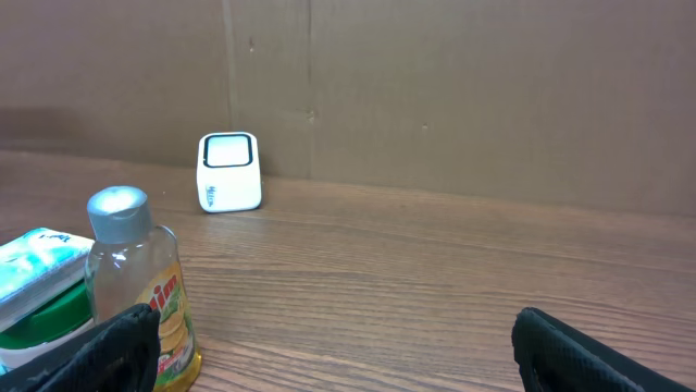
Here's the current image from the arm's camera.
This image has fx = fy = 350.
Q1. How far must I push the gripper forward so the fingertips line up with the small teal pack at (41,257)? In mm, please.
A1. 123

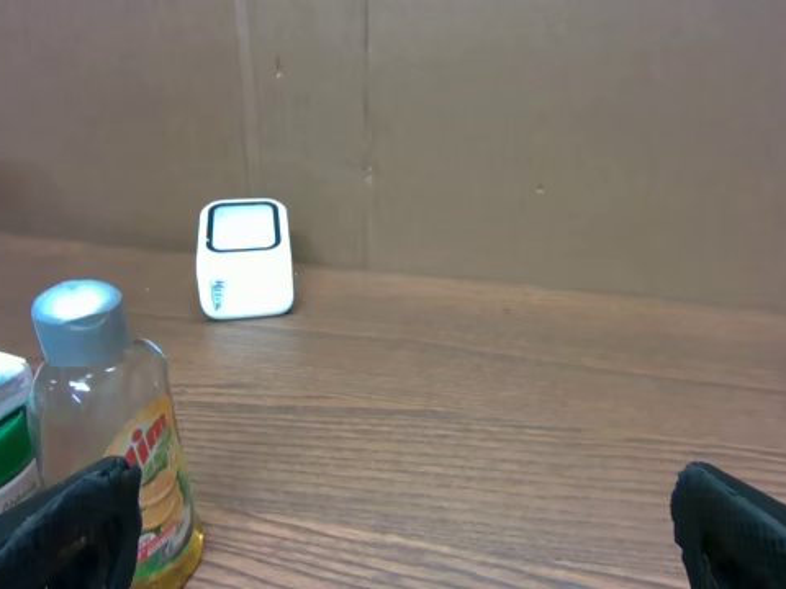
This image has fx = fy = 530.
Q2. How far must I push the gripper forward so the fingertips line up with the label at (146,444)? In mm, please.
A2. 109

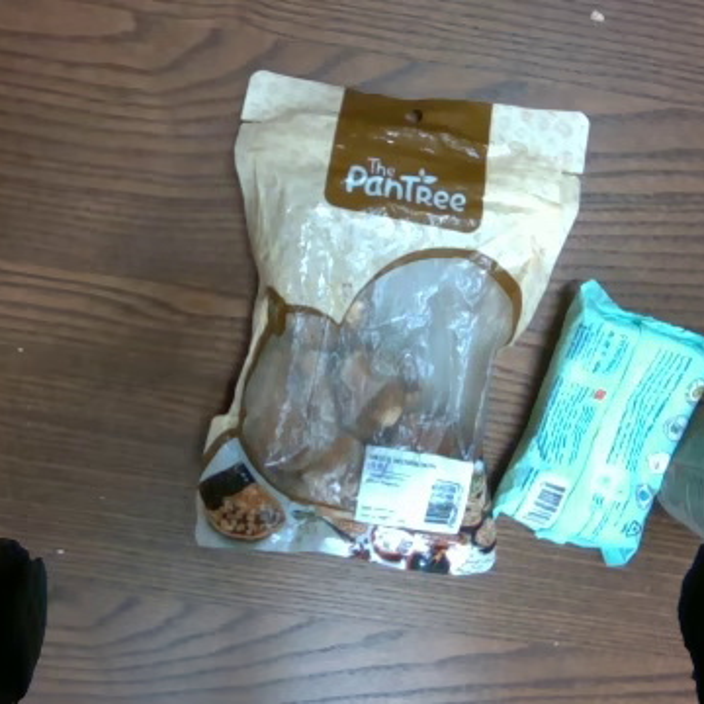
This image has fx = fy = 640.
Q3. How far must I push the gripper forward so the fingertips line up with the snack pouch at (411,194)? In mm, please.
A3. 209

